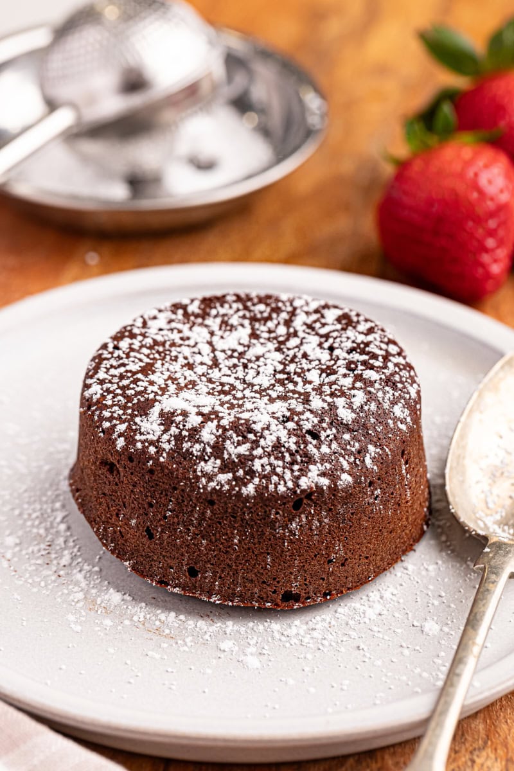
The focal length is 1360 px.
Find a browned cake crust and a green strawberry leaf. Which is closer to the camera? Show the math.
Browned cake crust: pixel (252, 448), depth ≈ 27.4 cm
Green strawberry leaf: pixel (451, 49), depth ≈ 43.0 cm
Depths: 27.4 < 43.0
Closer to the camera: browned cake crust
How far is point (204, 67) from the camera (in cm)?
43.0
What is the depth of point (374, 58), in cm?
55.1
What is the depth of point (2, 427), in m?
0.326
